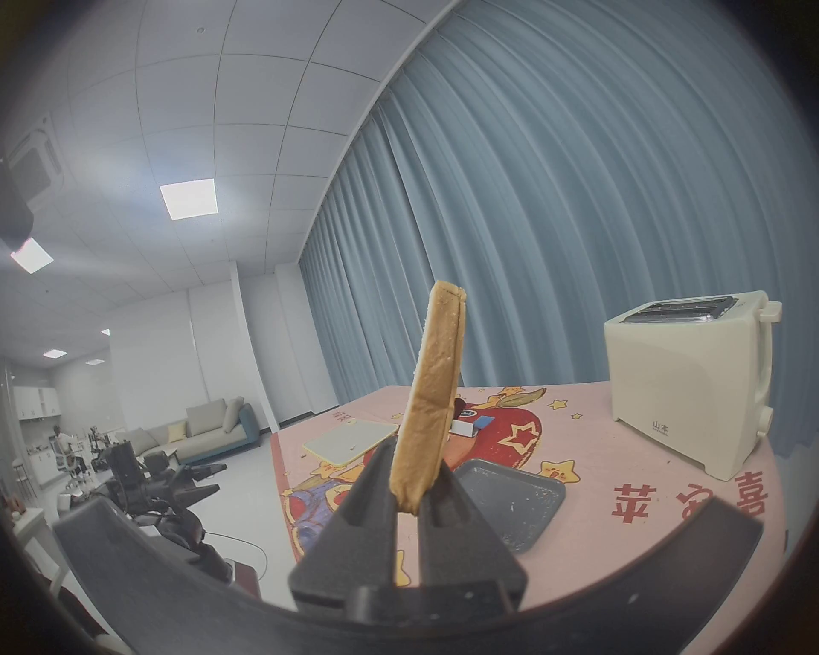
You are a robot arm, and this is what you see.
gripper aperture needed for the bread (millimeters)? 14
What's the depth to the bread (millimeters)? 65
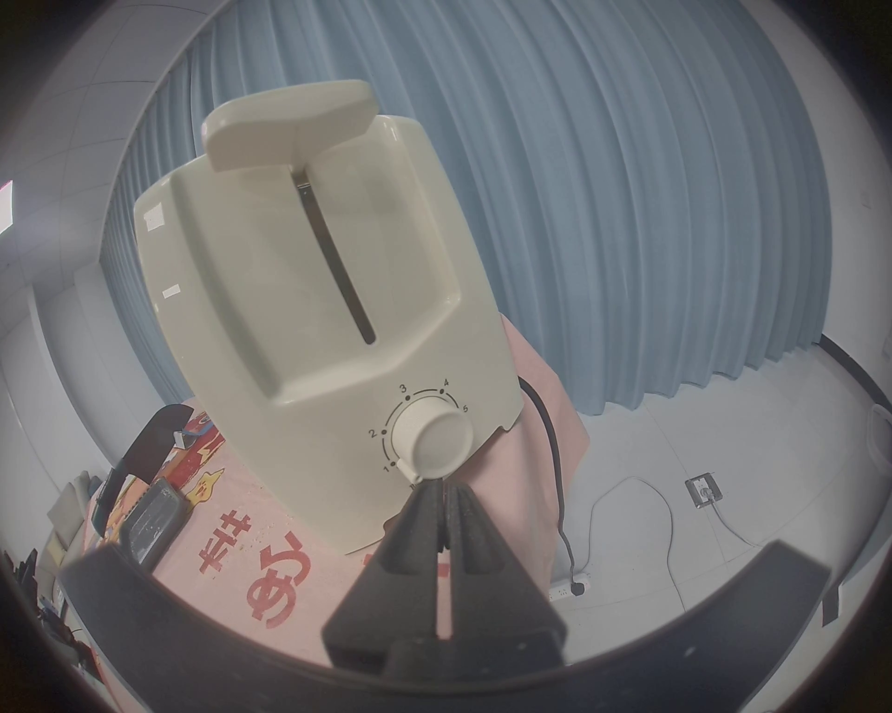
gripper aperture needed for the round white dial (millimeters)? 30
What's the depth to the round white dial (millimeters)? 80
